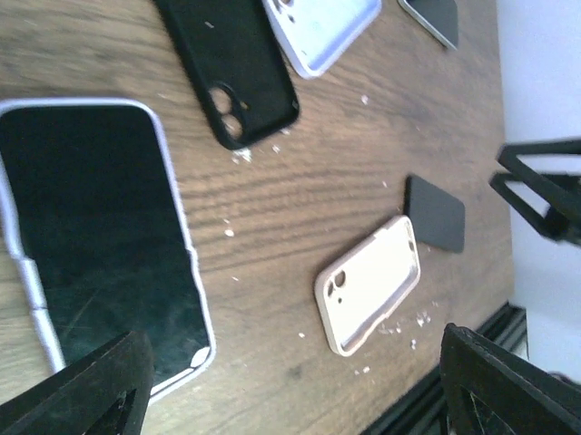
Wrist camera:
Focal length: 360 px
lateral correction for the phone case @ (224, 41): Left.
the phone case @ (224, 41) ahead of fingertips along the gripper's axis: 7.2 inches.
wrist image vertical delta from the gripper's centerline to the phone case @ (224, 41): Up by 3.2 inches.
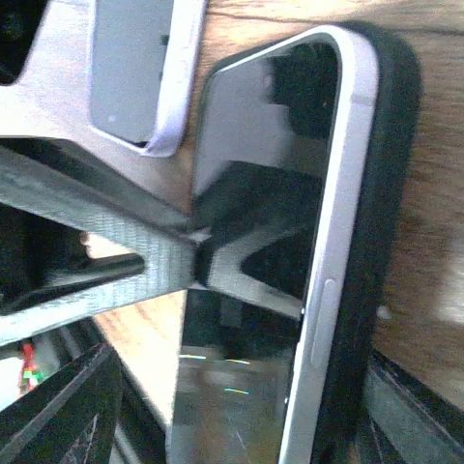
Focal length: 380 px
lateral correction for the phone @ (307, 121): Right.
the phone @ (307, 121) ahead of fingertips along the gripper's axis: 0.4 inches.
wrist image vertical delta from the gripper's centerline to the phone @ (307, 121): Up by 2.3 inches.
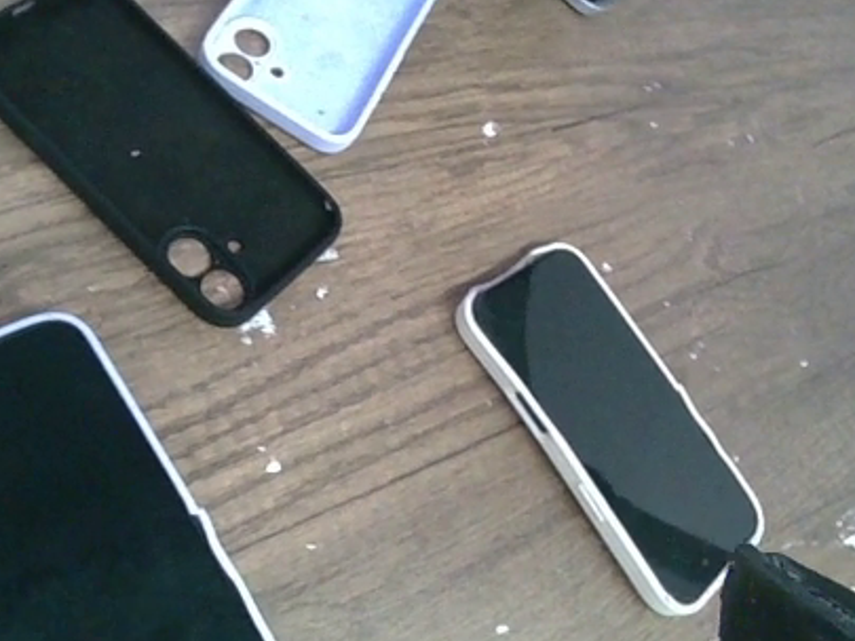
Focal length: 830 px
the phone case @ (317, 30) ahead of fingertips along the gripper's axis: 12.8 inches.
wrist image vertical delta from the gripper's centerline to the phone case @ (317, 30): Up by 1.1 inches.
